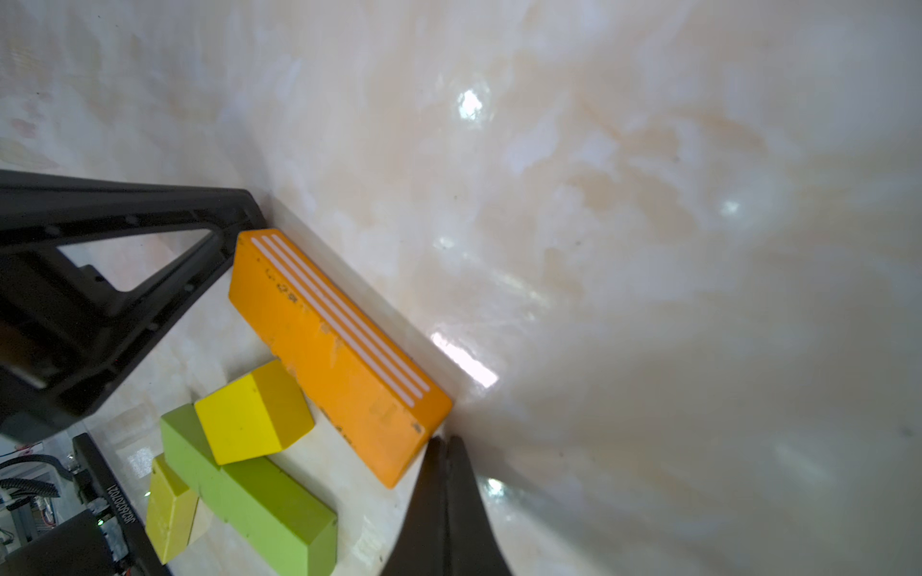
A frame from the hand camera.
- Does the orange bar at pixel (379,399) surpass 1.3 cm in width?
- Yep
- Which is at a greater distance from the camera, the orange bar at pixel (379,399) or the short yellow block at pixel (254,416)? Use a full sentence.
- Measured from the camera, the farther of the orange bar at pixel (379,399) and the short yellow block at pixel (254,416) is the short yellow block.
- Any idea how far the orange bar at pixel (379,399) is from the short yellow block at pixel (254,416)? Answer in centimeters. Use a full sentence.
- The estimated distance from the short yellow block at pixel (254,416) to the orange bar at pixel (379,399) is 7.0 cm.
